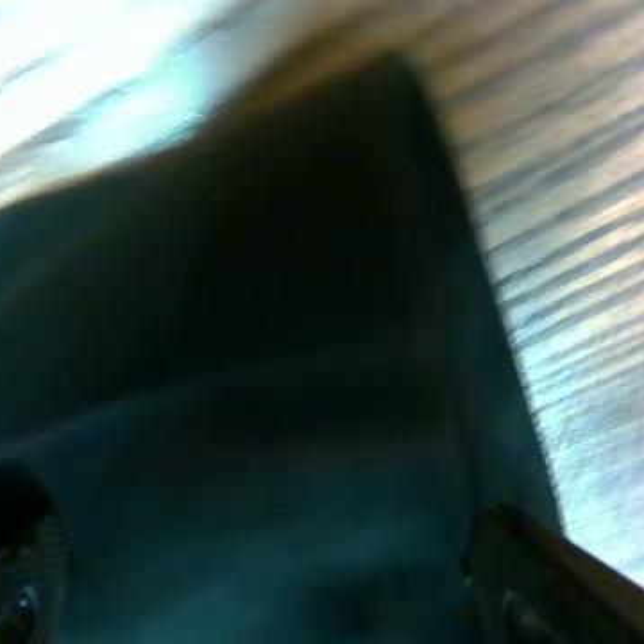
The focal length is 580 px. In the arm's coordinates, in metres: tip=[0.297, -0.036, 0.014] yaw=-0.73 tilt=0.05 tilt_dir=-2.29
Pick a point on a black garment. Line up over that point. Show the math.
Black garment: at (199, 342)
Spot straight below the gripper: (268, 455)
Error right in the image ≈ -0.012 m
Error up in the image ≈ 0.024 m
Image right, in the arm's axes = (cos(yaw), sin(yaw)) = (cos(-0.73), sin(-0.73)) = (0.745, -0.667)
Image up, in the arm's axes = (-sin(yaw), cos(yaw)) = (0.667, 0.745)
Move = error right × image right + error up × image up = -0.012 × (0.745, -0.667) + 0.024 × (0.667, 0.745) = (0.007, 0.026) m
Goal = tip + move = (0.297, -0.036) + (0.007, 0.026) = (0.304, -0.010) m
Length of the move = √(0.007² + 0.026²) = 0.027 m
Lined up to begin with (within 0.02 m)? 0.027 ≥ 0.02, so no
